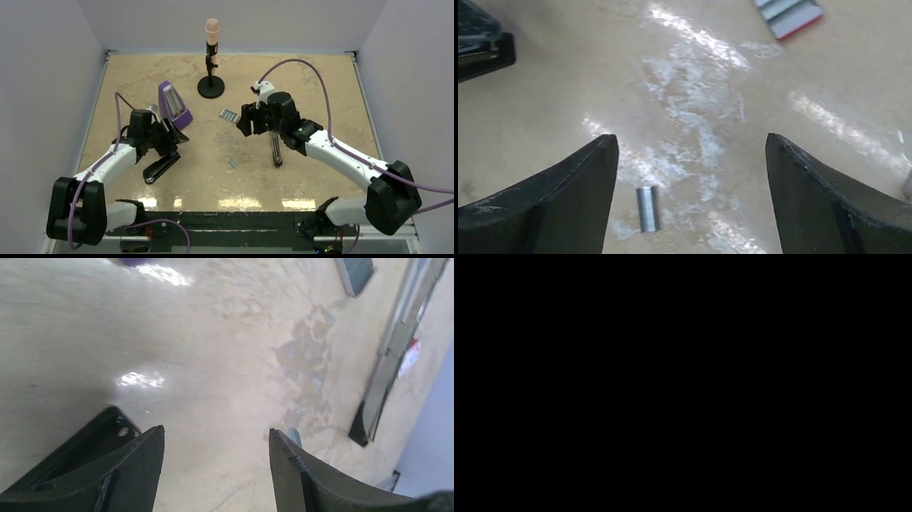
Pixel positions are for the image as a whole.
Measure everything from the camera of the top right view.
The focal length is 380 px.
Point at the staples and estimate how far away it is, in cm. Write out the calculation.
Pixel: (646, 208)
Opposite edges: (646, 187), (649, 232)
Size in pixels = √((649 - 646)² + (232 - 187)²) = 45 px
Actual size ≈ 3.7 cm
Distance from the camera = focal length · actual size / size in pixels = 380 · 3.7 / 45 = 31.2 cm
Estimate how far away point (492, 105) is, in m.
0.361
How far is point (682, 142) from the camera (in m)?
0.306
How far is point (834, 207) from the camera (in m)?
0.077
